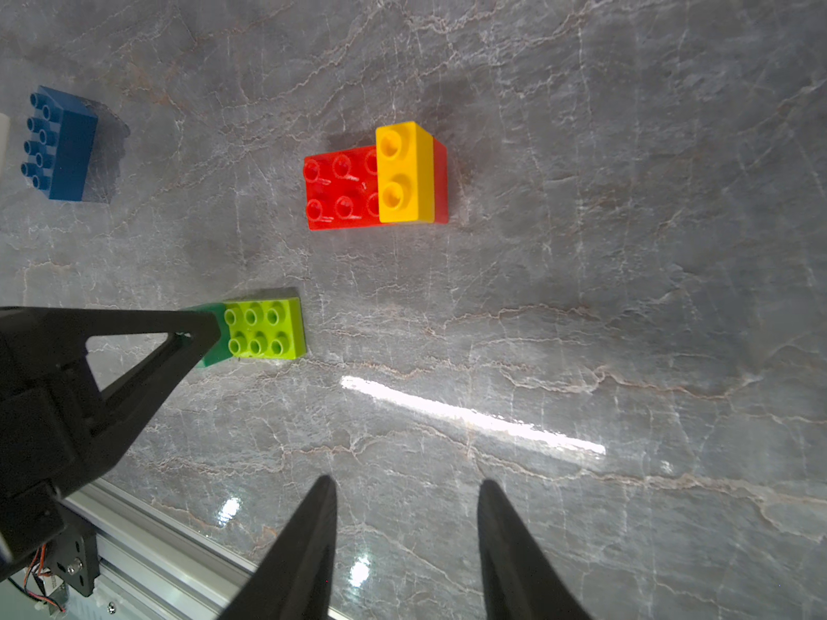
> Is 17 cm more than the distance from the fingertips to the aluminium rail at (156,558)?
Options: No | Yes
No
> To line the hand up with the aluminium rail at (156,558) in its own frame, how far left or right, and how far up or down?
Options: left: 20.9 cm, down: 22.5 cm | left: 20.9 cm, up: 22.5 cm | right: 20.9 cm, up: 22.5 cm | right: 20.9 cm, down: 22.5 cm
left: 20.9 cm, down: 22.5 cm
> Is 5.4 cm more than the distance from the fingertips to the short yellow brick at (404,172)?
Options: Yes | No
No
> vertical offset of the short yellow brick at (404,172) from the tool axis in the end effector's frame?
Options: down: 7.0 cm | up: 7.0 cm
up: 7.0 cm
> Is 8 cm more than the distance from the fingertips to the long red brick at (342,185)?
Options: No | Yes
No
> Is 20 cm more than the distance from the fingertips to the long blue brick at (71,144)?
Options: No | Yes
No
